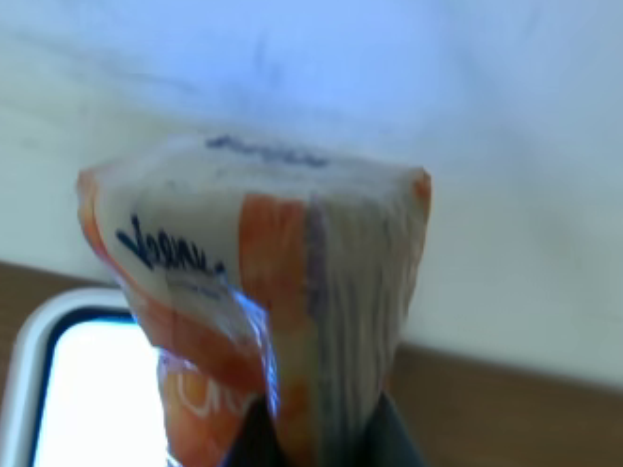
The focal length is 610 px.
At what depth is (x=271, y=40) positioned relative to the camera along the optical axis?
20.5cm

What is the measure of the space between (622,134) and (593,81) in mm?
30

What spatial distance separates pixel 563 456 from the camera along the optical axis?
1.081 ft

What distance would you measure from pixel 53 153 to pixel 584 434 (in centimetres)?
31.0

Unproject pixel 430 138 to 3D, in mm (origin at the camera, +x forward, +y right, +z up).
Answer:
(236, 46, 37)

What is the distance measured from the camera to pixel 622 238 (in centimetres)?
27.9

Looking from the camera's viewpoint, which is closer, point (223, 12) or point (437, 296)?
point (223, 12)

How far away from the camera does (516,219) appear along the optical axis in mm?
270

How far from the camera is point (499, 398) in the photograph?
0.343 m

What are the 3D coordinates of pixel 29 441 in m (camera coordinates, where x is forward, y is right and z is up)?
(0.199, -0.092, -0.068)

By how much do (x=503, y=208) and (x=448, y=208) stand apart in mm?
24

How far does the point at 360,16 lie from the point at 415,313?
179 millimetres

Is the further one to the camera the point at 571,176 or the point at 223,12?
the point at 571,176

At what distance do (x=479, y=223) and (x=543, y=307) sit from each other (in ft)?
0.271

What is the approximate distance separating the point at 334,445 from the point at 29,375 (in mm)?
162

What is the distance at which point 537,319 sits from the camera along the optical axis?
0.332 metres

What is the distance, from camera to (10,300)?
30.9cm

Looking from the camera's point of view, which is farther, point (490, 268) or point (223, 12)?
point (490, 268)

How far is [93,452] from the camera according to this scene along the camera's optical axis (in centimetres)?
20.3

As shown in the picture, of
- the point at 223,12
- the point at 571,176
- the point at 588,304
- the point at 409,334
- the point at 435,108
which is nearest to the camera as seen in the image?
the point at 223,12

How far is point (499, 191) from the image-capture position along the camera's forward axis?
10.12 inches

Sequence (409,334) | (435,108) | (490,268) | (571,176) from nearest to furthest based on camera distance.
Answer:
(435,108), (571,176), (490,268), (409,334)

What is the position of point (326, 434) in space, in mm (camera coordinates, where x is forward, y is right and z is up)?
(77, 2, -25)
